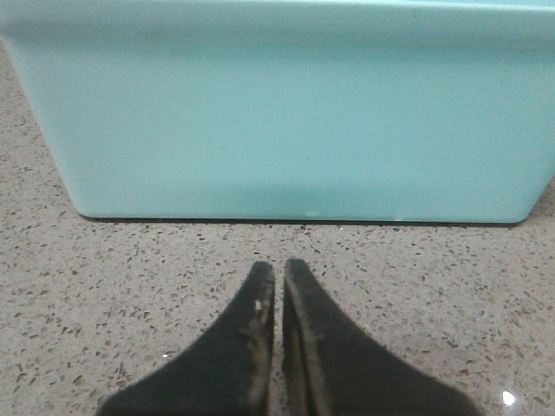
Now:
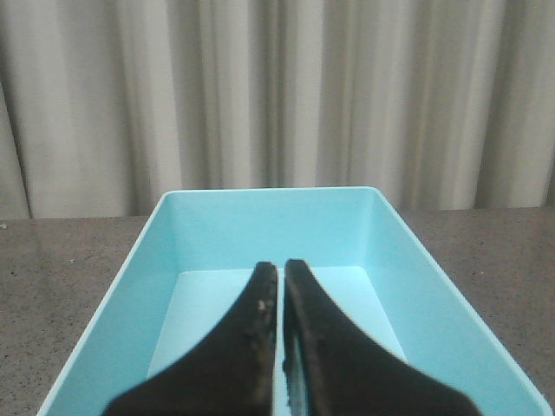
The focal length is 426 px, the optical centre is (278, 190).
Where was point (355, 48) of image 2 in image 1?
out of view
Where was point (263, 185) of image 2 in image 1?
out of view
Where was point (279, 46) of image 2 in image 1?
out of view
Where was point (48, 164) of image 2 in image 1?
out of view
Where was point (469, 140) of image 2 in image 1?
out of view
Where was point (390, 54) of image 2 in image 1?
out of view
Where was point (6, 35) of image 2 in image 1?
out of view
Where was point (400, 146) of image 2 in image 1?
out of view
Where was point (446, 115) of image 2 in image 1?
out of view
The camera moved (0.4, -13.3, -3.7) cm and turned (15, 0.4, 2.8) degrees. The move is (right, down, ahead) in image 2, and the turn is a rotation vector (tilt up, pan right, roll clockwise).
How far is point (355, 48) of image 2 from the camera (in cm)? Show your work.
In image 1: out of view, so can't triangulate
Estimated depth: about 65.5 cm
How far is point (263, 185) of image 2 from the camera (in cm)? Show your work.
In image 1: out of view, so can't triangulate
Estimated depth: about 69.4 cm
